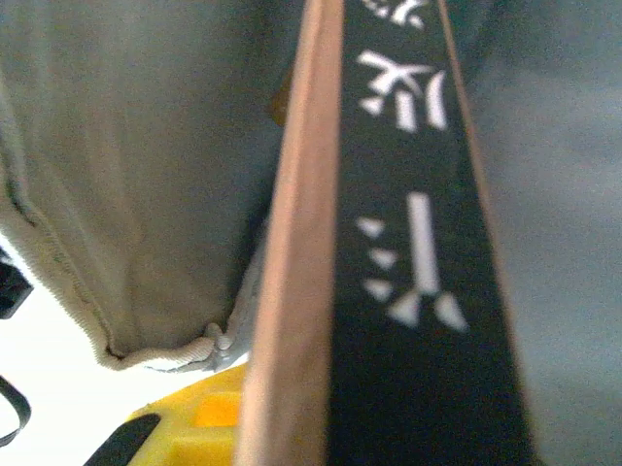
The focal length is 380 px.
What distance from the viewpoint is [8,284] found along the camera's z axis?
0.126m

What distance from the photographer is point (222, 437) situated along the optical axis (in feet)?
0.193

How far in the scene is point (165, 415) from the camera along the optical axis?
0.063 metres

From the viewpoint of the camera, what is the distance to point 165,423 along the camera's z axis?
0.199ft

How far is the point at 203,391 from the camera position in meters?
0.071

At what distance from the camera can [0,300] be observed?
0.415 ft

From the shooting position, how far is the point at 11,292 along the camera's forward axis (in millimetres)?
127
